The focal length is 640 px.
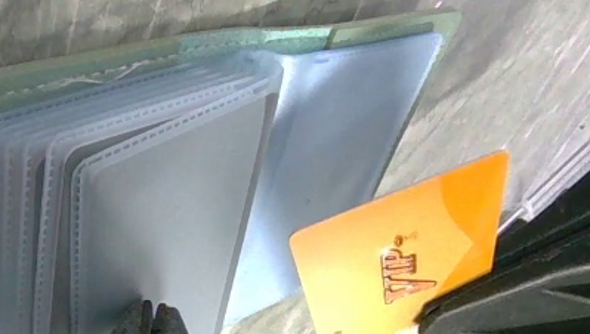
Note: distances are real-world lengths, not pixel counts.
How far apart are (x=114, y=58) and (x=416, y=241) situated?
93 millimetres

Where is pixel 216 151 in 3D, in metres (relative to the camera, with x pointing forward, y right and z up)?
(0.138, -0.017, 0.003)

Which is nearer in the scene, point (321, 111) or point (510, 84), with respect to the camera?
point (321, 111)

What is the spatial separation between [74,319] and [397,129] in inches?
4.78

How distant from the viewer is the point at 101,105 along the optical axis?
0.372ft

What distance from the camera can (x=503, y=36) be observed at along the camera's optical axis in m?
0.291

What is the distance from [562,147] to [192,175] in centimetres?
45.6

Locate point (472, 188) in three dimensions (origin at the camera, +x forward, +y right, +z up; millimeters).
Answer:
(164, 42, -6)

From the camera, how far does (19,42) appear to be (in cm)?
10.4

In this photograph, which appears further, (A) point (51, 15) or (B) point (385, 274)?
(B) point (385, 274)

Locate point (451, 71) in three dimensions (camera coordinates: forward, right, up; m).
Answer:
(0.266, 0.058, 0.036)

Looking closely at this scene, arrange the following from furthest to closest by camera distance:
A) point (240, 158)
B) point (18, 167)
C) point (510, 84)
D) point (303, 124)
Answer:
point (510, 84) → point (303, 124) → point (240, 158) → point (18, 167)

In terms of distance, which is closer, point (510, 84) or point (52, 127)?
point (52, 127)

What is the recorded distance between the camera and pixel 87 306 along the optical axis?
0.126 m

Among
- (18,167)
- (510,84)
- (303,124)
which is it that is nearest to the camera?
(18,167)

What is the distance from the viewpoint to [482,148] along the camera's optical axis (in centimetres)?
36.1

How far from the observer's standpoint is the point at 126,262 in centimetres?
12.9

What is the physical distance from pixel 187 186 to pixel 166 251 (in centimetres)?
1.7

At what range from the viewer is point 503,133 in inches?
14.73

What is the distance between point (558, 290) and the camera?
202 millimetres

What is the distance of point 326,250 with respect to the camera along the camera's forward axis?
6.49 inches

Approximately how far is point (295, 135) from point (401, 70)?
0.131 ft
